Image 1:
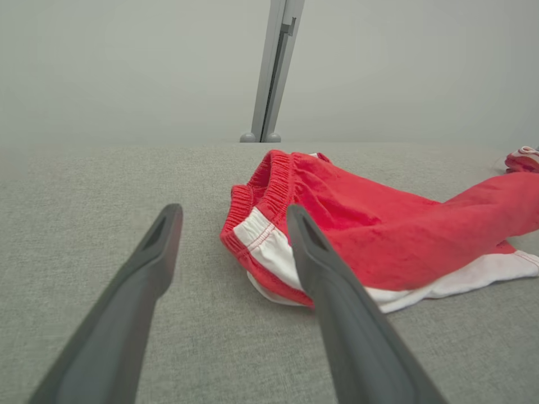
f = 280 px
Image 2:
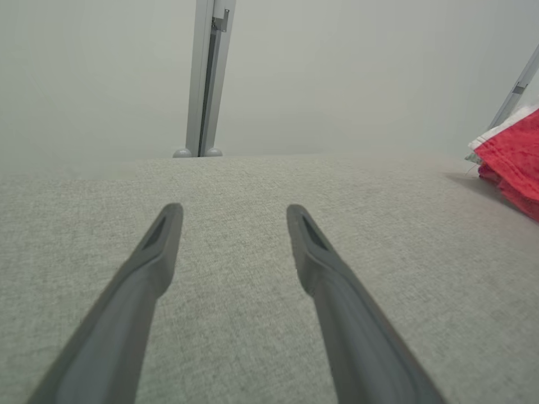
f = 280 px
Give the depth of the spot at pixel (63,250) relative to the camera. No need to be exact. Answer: 138 mm
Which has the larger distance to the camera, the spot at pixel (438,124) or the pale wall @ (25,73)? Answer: the spot at pixel (438,124)
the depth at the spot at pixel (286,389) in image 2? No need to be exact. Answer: 109 mm
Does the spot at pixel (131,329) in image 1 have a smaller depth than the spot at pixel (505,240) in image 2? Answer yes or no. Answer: yes
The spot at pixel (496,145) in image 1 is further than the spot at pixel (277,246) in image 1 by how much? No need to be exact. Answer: 824 mm
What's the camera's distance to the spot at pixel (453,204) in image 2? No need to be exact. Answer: 293 mm
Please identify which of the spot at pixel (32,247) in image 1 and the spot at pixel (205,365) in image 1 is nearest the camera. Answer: the spot at pixel (205,365) in image 1
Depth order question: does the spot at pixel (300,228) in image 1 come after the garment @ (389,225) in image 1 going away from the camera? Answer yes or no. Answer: no
